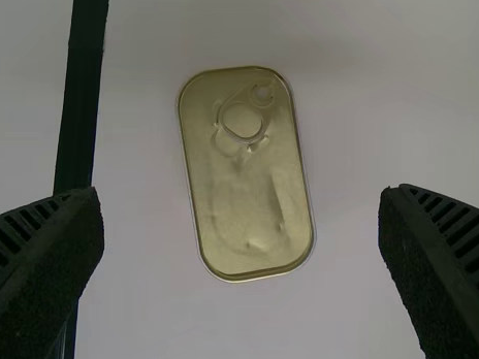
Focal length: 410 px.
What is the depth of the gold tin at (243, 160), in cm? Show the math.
Physical size: about 9.9 cm
Opposite edges: (228, 69), (262, 276)
Size in the image = sqrt((262 - 228)^2 + (276 - 69)^2) = 210 px
Distance = focal length * physical size / size in the image = 410 * 9.9 / 210 = 19.3 cm
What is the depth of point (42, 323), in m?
0.082
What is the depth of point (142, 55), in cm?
23.2
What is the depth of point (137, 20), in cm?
23.1
